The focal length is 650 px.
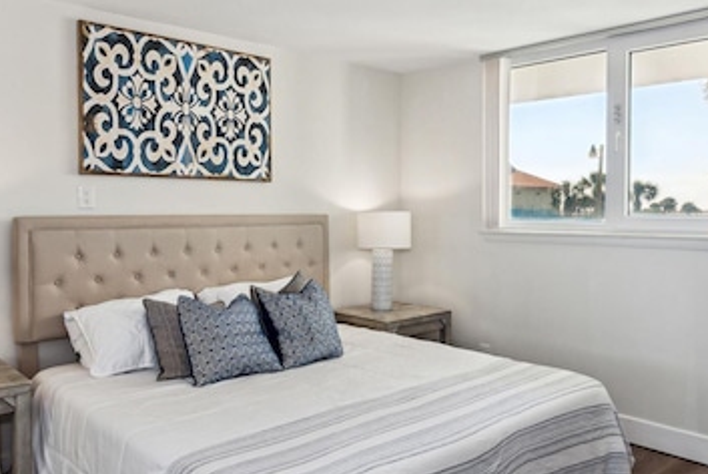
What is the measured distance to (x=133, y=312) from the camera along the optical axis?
3.08 m

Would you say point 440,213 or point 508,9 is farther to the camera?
point 440,213

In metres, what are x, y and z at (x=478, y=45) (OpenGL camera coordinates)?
(0.77, 1.19, -3.96)

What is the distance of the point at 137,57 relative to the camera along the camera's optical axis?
11.1ft

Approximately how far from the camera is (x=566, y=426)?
2.60 meters

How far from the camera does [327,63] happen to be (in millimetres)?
4345

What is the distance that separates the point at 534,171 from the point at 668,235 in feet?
3.29

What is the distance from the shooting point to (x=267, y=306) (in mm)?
3201

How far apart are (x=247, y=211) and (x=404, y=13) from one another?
4.91 feet

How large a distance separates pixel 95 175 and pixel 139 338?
906 millimetres

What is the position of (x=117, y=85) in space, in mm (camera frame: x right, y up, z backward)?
(-1219, 782, -3328)

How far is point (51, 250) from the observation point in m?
3.10

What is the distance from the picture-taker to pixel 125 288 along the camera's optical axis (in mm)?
3352

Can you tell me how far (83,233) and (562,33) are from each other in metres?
2.84

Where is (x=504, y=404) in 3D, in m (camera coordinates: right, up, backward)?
(0.59, -0.65, -2.54)

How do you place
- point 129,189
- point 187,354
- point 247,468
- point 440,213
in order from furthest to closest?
point 440,213 → point 129,189 → point 187,354 → point 247,468

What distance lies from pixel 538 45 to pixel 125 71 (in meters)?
2.42

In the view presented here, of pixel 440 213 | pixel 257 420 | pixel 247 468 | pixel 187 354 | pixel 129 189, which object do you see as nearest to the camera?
pixel 247 468

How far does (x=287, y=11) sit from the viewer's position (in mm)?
3282

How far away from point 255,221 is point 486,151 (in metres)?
1.59

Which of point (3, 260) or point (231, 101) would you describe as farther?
point (231, 101)

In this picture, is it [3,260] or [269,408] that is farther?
[3,260]

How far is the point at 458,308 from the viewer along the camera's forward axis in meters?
4.49
